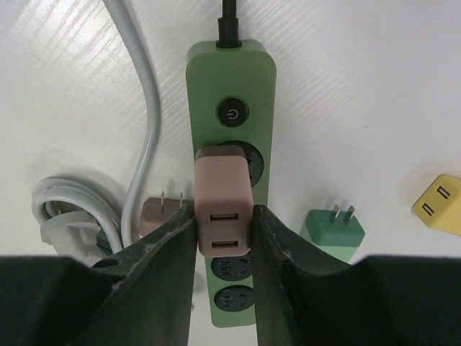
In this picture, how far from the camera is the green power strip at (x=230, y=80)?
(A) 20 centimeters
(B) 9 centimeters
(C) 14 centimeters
(C)
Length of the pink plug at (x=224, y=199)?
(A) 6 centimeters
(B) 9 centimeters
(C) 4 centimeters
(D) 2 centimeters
(A)
